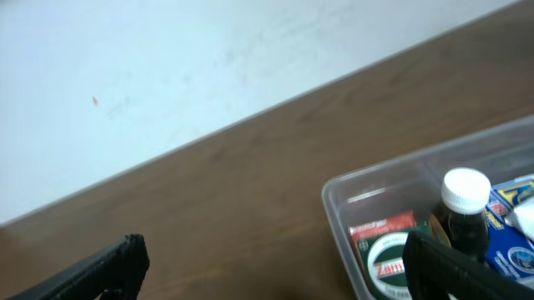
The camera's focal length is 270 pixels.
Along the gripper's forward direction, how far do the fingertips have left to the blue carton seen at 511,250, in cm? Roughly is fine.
Approximately 10 cm.
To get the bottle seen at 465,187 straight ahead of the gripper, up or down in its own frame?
Down.
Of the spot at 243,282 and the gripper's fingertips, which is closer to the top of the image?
The gripper's fingertips.
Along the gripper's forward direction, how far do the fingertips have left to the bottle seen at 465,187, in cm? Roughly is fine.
Approximately 10 cm.
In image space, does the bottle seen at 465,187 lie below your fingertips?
No.
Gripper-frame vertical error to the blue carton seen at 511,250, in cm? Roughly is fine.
11 cm down.
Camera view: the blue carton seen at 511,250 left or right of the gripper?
Right.
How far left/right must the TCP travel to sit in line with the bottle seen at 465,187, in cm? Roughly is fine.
15 cm to the right.
